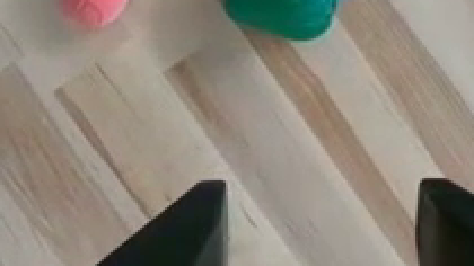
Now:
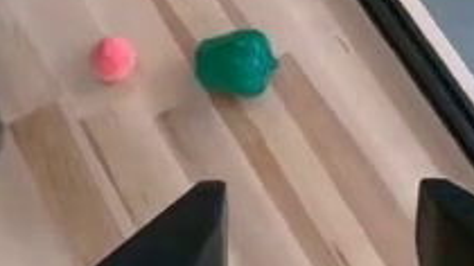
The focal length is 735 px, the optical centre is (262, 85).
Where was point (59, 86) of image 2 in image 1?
[17, 41]
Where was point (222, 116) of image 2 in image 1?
[263, 59]
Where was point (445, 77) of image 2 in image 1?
out of view
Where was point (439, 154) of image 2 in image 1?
out of view
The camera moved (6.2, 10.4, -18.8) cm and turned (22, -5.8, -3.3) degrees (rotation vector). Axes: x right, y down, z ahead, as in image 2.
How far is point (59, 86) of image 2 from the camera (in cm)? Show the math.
In image 1: (17, 41)
Lens distortion: small
Without the rotation = (17, 41) rotated by (-22, 5.8, 3.3) degrees = (83, 316)
Disparity in y = 316 - 86 = 230 px
Pixels from centre = 316 - 85 = 231 px
Depth = (focal length × move down - pixels from centre × move ahead) / disparity = (735 × 10.4 - 231 × (-18.8)) / 230 = (7644 - (-4342.8)) / 230 = 11986.8 / 230 = 52.1 cm
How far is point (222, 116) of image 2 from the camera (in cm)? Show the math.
In image 1: (263, 59)
Lens distortion: small
Without the rotation = (263, 59) rotated by (-22, 5.8, 3.3) degrees = (334, 355)
Disparity in y = 355 - 116 = 239 px
Pixels from centre = 355 - 85 = 270 px
Depth = (focal length × move down - pixels from centre × move ahead) / disparity = (735 × 10.4 - 270 × (-18.8)) / 239 = (7644 - (-5076)) / 239 = 12720 / 239 = 53.2 cm
